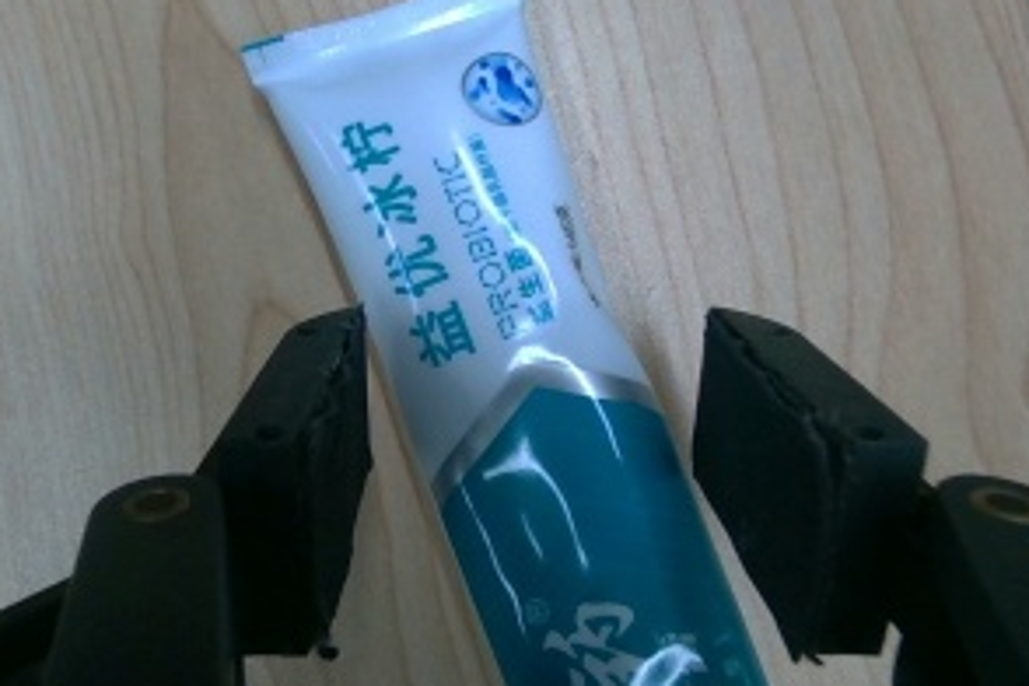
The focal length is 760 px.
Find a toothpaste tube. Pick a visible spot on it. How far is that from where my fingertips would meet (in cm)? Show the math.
Where the fingertips would meet: pixel (531, 362), depth ≈ 11.2 cm
Toothpaste tube: pixel (404, 92), depth ≈ 11.5 cm
Forward = object depth - fingertip depth = 11.5 - 11.2 = 0.3 cm
Right of the fingertips ≈ -1.9 cm
Down from the fingertips ≈ -4.1 cm
Straight-line distance = sqrt(forward^2 + right^2 + down^2) = sqrt(0.3^2 + (-1.9)^2 + (-4.1)^2) = 4.5 cm
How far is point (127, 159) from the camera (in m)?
0.127
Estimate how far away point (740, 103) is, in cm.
13.0
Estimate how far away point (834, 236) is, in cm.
12.8
